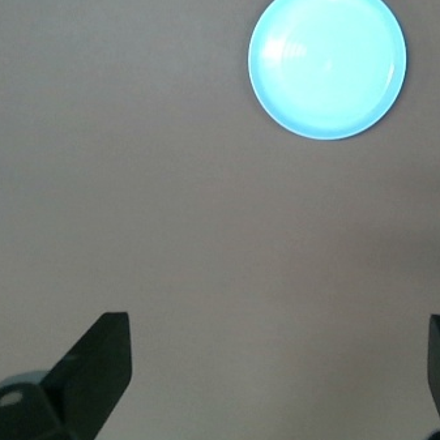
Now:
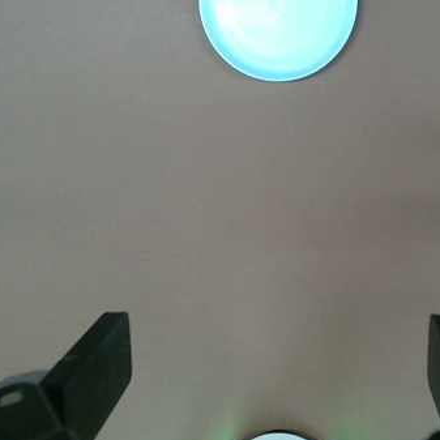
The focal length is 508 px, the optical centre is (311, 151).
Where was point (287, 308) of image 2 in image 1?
[293, 367]
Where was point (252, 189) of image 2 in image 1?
[275, 241]
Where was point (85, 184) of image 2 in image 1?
[108, 214]
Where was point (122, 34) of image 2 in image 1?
[168, 72]
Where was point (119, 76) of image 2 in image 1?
[159, 112]
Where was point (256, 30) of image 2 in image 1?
[301, 85]
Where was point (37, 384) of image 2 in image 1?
on the gripper
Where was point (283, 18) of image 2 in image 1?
[329, 77]
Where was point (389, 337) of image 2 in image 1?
[393, 410]
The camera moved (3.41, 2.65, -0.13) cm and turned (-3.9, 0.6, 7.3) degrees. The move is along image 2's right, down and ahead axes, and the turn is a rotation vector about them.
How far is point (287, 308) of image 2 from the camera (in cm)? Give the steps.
Match in image 1: (293, 367)
Lens distortion: small
Corrected for the turn = (293, 367) rotated by (3.9, -0.6, -7.3) degrees = (313, 328)
Disparity in x = 313 - 287 = 26 px
Pixels from centre = 313 - 311 = 2 px
Depth = (focal length · move right - pixels from centre · move ahead) / disparity = (508 · 3.41 - 2 · (-0.13)) / 26 = (1732.28 - (-0.26)) / 26 = 1732.54 / 26 = 66.6 cm
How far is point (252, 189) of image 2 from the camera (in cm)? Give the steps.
Match in image 1: (275, 241)
Lens distortion: small
Corrected for the turn = (275, 241) rotated by (3.9, -0.6, -7.3) degrees = (279, 210)
Disparity in x = 279 - 252 = 27 px
Pixels from centre = 279 - 311 = -32 px
Depth = (focal length · move right - pixels from centre · move ahead) / disparity = (508 · 3.41 - (-32) · (-0.13)) / 27 = (1732.28 - 4.16) / 27 = 1728.12 / 27 = 64.0 cm
